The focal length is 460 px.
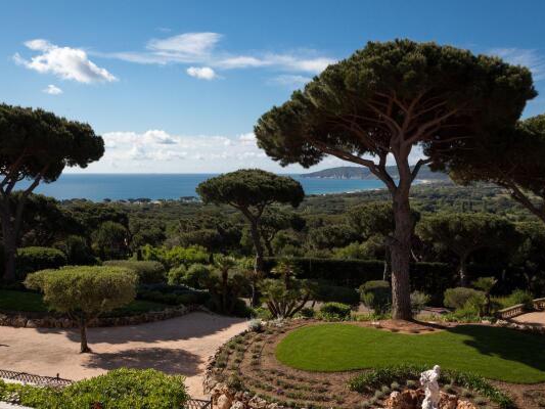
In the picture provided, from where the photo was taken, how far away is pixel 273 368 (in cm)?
1163

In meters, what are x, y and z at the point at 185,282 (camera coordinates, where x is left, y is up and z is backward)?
(5.56, -5.01, -29.39)

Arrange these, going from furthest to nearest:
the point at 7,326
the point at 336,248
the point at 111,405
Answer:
the point at 336,248
the point at 7,326
the point at 111,405

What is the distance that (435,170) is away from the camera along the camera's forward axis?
1688cm

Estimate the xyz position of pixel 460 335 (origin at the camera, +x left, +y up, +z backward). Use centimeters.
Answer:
(-527, -368, -1276)

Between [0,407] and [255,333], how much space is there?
25.7ft

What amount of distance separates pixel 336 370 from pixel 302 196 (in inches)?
757

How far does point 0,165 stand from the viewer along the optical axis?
25.0 metres

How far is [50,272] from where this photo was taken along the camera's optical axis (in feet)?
52.7

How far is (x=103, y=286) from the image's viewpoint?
48.7 feet

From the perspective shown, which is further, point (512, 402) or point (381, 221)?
point (381, 221)

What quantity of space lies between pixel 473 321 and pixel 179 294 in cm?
1407

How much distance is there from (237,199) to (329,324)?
48.7 feet

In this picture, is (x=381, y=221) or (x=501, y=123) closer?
(x=501, y=123)

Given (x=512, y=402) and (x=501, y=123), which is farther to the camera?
(x=501, y=123)

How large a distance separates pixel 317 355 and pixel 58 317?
1182 cm

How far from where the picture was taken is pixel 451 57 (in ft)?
42.2

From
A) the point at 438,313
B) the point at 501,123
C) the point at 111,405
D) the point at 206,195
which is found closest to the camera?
the point at 111,405

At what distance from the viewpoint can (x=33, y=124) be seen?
23564 millimetres

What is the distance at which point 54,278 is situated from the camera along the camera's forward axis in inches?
580

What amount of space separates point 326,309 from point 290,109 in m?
9.35

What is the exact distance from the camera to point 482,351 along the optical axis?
38.2ft

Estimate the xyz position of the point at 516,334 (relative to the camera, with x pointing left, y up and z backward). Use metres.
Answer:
(-6.96, -3.71, -12.97)
